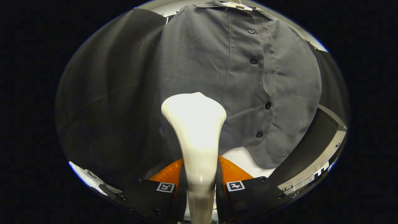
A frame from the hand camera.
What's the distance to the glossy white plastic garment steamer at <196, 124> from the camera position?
5.0 inches

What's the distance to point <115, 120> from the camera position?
19.0 inches

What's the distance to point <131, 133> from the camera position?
25.1 inches

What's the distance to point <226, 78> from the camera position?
7.2 inches

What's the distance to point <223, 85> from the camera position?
7.6 inches

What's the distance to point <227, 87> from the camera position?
7.6 inches

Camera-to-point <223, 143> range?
9.5 inches

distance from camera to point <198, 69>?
7.3 inches

